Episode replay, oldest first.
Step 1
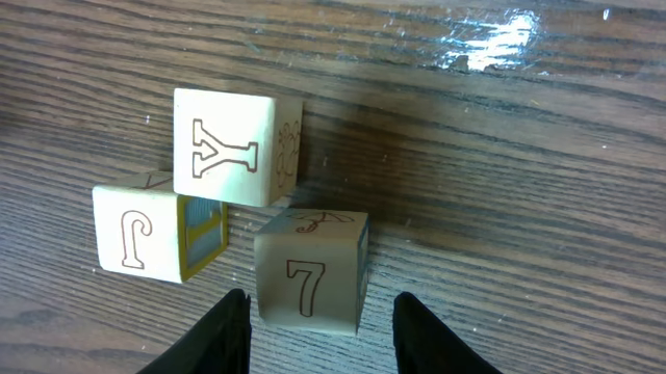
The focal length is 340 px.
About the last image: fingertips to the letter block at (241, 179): 4.4 cm
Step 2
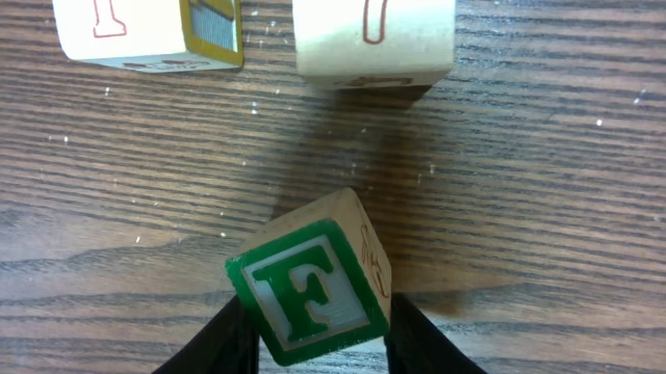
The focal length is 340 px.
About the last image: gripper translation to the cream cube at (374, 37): right: 0.8 cm, up: 7.0 cm, back: 0.3 cm
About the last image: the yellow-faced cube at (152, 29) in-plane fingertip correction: left: 3.7 cm, up: 7.2 cm
